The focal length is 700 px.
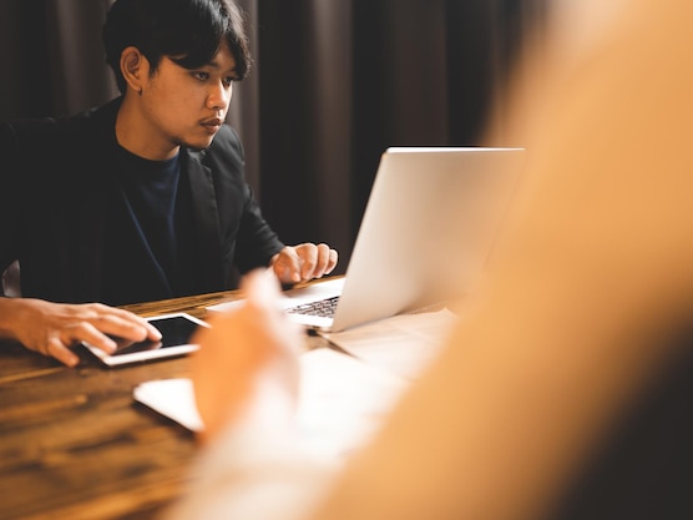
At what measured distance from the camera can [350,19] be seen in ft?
8.22

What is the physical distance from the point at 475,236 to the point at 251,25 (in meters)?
1.37

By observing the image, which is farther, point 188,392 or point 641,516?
point 188,392

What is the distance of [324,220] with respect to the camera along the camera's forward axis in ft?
8.19

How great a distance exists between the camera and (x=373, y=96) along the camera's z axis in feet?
8.69

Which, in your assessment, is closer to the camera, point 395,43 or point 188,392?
point 188,392

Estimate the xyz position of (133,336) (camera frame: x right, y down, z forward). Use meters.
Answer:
(-0.29, 0.11, 0.97)

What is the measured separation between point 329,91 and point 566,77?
2.20 meters

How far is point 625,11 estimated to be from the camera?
28 centimetres

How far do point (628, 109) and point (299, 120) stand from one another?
7.29 ft

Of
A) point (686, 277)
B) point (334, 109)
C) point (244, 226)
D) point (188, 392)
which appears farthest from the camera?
point (334, 109)

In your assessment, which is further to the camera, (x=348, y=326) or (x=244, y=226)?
(x=244, y=226)

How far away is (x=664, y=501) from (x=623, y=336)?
8 cm

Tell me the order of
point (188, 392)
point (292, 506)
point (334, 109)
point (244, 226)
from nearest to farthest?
point (292, 506), point (188, 392), point (244, 226), point (334, 109)

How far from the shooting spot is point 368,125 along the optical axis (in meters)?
2.66

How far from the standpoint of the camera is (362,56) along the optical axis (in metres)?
2.63

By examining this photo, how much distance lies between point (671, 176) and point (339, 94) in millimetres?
2267

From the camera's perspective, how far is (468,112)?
9.51 ft

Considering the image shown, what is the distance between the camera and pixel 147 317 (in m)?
1.16

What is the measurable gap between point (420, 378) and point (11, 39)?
6.41 ft

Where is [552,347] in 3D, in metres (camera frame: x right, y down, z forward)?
(0.08, 0.04, 0.29)

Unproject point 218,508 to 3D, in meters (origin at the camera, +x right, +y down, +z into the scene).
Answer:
(-0.07, 0.13, 0.38)

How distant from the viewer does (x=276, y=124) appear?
2.44 meters
